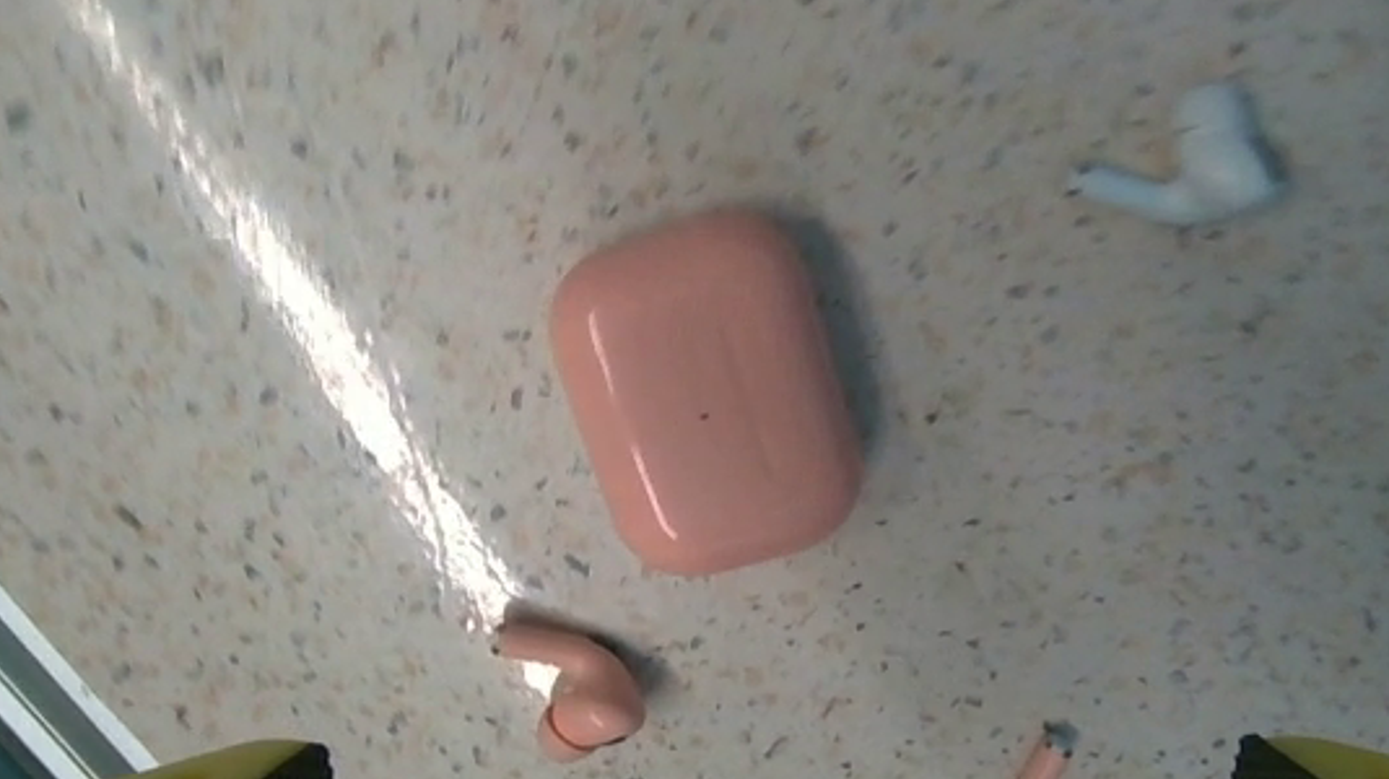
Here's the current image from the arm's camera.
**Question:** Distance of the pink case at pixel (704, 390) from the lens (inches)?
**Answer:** 6.4 in.

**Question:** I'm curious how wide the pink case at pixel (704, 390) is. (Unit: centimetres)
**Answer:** 4.3 cm.

